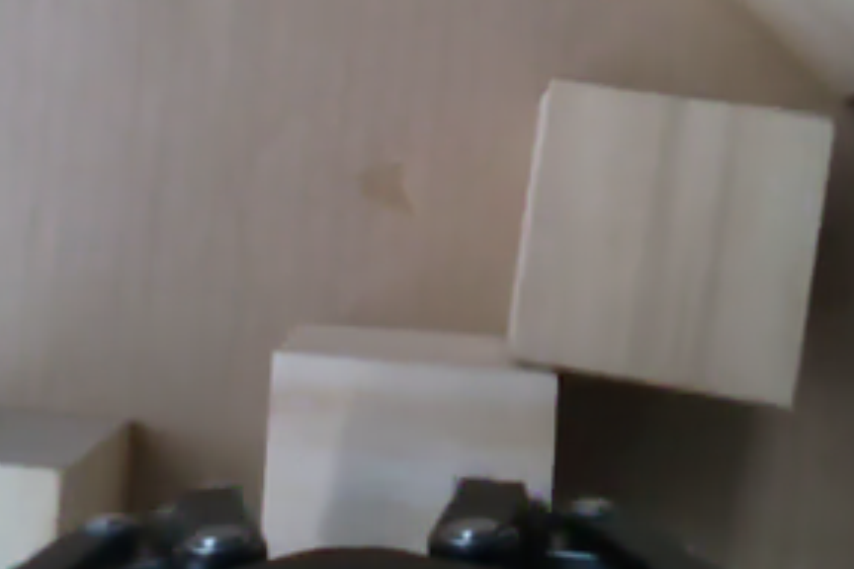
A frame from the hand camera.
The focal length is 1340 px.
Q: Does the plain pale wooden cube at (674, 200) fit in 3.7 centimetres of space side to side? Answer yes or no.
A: no
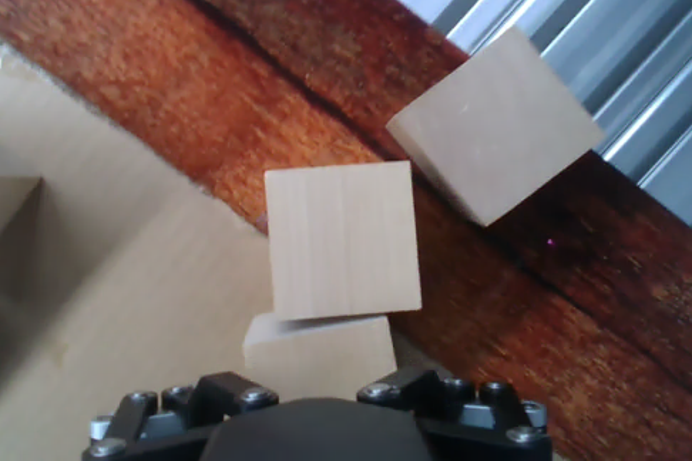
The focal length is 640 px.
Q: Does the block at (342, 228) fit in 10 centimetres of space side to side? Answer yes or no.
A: yes
